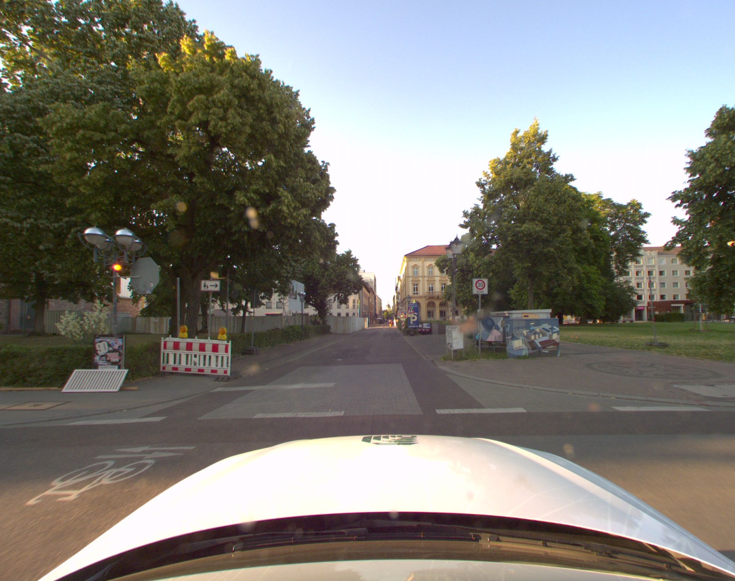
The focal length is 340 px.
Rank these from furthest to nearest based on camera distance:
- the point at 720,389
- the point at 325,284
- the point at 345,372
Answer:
1. the point at 325,284
2. the point at 345,372
3. the point at 720,389

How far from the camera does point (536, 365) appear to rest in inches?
400

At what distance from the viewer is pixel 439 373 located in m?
9.72

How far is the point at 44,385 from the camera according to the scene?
327 inches

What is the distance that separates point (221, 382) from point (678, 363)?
1349 centimetres

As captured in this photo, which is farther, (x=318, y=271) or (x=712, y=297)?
(x=318, y=271)

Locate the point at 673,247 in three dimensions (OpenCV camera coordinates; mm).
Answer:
(13639, -1899, 14340)

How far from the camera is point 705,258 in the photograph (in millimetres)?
13460

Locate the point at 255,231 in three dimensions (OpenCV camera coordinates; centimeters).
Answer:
(-419, -217, 1302)

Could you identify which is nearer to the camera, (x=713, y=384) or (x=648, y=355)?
(x=713, y=384)

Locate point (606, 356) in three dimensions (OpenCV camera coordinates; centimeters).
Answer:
(887, 240, 1186)

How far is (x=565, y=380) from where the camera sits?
7.93 meters

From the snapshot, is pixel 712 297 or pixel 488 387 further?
pixel 712 297

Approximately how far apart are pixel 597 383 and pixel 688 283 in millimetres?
11887

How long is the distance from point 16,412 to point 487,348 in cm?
1277

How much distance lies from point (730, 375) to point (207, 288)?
1445 cm

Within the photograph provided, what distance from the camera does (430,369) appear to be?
10.4 meters

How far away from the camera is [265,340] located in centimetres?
1880

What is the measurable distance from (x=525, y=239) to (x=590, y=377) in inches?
582

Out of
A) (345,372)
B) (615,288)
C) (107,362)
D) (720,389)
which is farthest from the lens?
(615,288)

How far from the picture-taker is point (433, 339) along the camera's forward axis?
26311 mm

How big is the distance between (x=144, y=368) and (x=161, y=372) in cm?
42

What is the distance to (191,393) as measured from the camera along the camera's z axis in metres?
7.90
